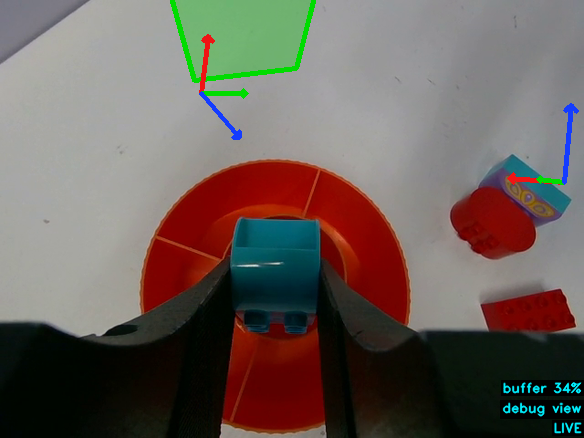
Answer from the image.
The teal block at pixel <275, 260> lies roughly 0.022 m from the fingertips.
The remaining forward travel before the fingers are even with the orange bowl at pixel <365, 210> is 0.066 m.
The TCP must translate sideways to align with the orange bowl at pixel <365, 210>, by 0.051 m right.
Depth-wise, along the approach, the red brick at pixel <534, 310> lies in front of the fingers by 0.047 m.
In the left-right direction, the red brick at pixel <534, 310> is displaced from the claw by 0.201 m right.
